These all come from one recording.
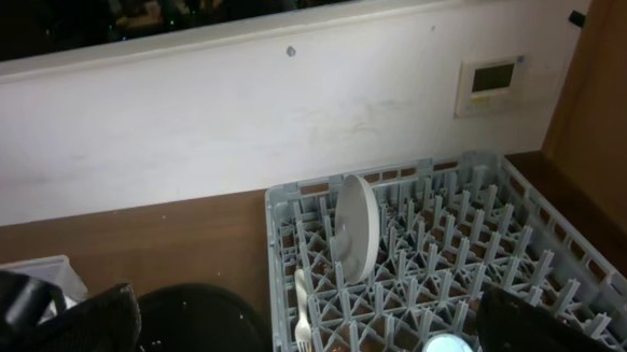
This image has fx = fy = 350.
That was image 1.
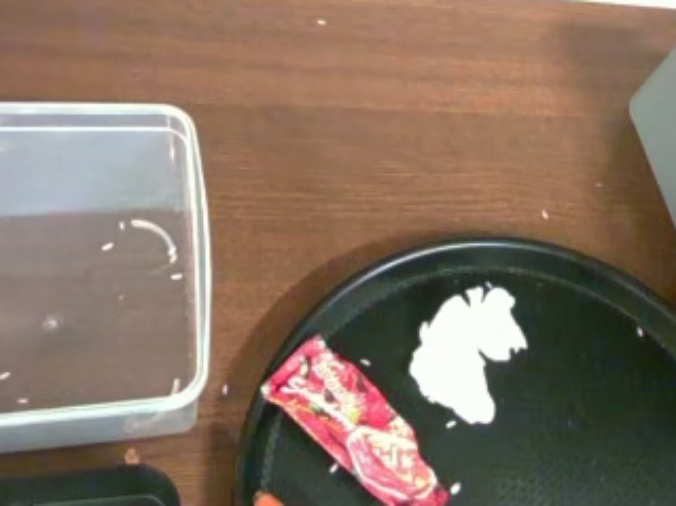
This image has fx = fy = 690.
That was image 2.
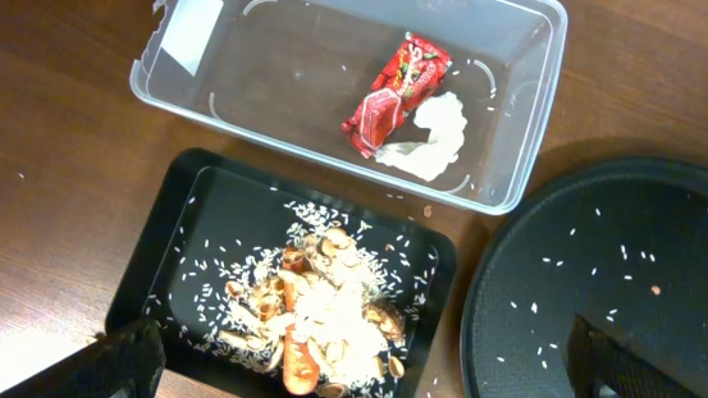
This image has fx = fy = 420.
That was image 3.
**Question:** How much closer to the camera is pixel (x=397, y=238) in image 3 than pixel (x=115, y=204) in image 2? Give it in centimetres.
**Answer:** 8.3 centimetres

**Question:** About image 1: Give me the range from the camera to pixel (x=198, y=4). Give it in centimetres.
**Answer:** around 65.1 centimetres

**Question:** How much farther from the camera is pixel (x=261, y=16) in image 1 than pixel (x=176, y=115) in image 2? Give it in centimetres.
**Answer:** 25.7 centimetres

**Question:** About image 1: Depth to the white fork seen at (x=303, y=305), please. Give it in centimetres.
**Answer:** around 59.9 centimetres

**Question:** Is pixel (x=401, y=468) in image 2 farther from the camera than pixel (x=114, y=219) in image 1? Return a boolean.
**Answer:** false

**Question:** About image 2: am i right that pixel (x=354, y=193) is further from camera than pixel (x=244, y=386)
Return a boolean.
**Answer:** true

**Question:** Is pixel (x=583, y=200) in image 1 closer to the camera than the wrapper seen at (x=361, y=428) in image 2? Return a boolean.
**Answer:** false

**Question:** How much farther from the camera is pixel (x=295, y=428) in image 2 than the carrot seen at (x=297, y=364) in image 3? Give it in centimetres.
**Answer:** 5.8 centimetres

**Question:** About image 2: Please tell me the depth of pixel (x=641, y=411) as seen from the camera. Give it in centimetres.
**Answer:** around 46.2 centimetres

